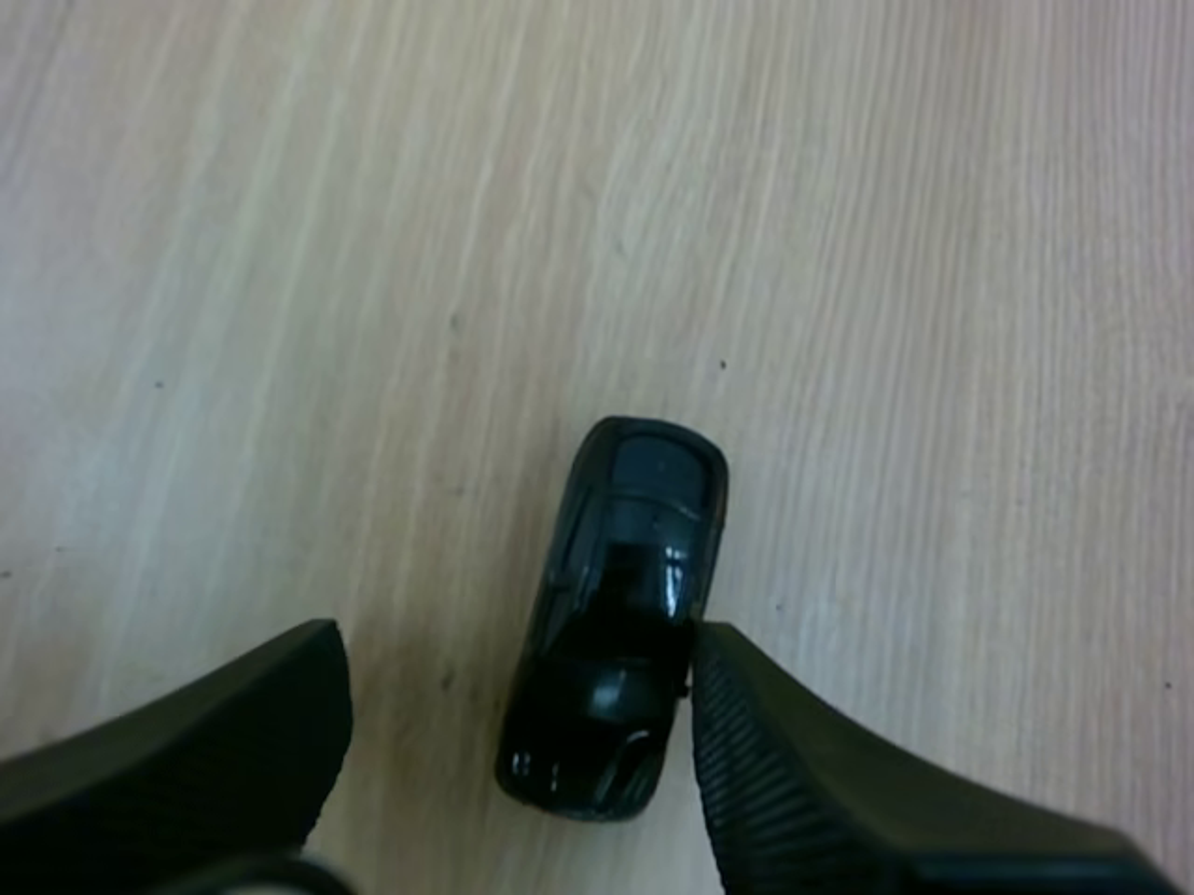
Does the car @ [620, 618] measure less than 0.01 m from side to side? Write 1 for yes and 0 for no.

0

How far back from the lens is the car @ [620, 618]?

About 11.4 cm.

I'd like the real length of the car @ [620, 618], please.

About 6.5 cm.

